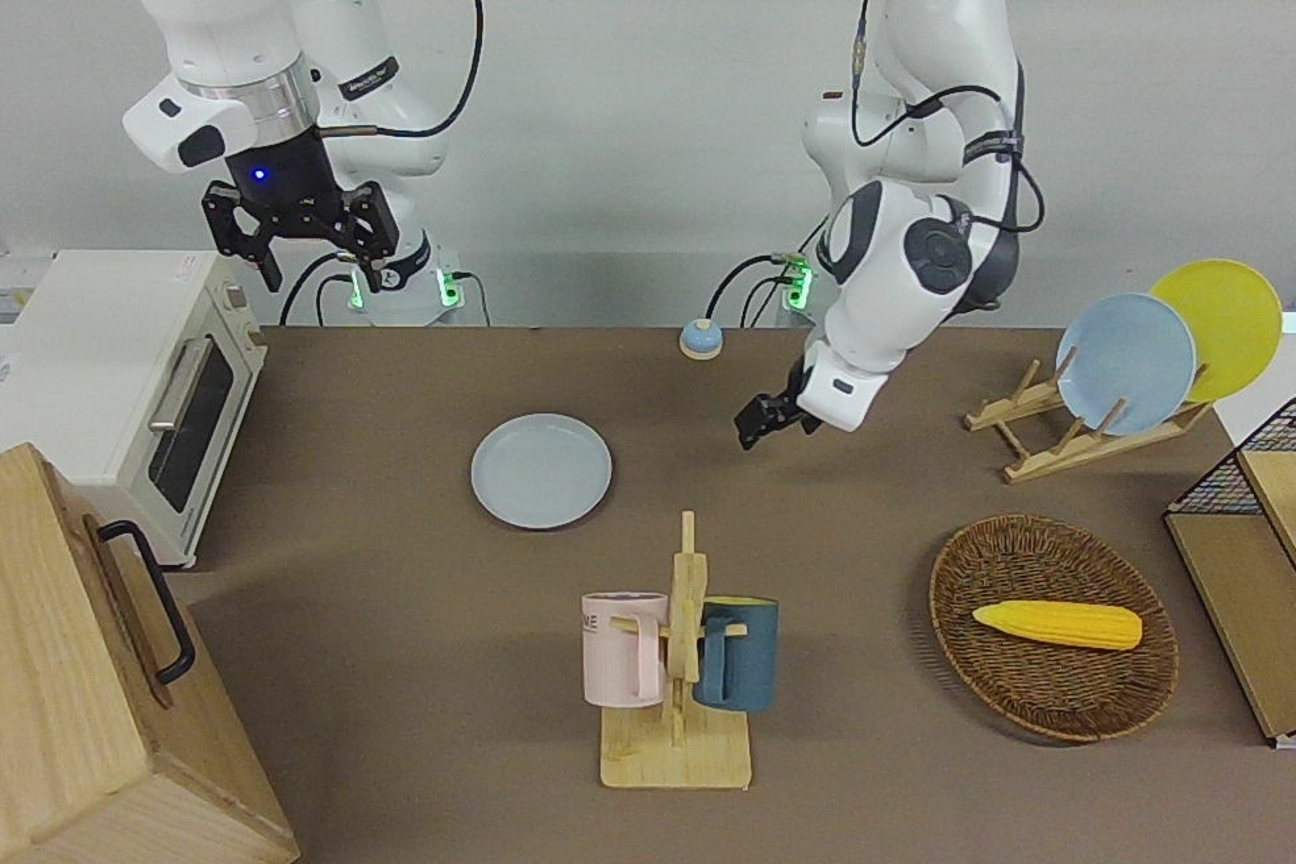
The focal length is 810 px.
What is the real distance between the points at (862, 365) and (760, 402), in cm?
13.3
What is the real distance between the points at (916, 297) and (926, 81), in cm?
28.2
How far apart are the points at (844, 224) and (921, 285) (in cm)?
13.2
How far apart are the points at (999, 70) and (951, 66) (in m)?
0.04
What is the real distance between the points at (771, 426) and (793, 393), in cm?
5.9
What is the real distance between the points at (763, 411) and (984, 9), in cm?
43.4
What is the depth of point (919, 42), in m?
0.79
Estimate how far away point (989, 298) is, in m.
0.80
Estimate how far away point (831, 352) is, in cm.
79.9
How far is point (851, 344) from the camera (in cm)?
77.9
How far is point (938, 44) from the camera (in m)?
0.78
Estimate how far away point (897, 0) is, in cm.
80.1
